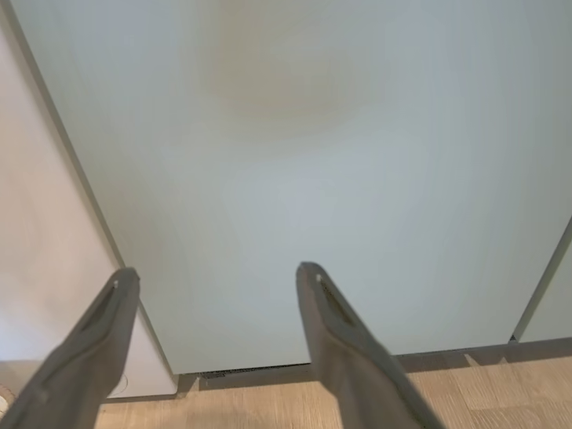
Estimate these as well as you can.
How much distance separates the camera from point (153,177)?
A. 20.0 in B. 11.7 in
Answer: B
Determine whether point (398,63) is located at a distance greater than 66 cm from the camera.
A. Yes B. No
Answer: B
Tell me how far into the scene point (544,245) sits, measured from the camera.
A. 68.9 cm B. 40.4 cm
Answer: B
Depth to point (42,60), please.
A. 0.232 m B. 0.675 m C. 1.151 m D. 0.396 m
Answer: A
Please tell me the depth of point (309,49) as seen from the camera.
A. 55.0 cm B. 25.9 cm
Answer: B
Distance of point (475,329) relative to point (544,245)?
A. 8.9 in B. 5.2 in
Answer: B
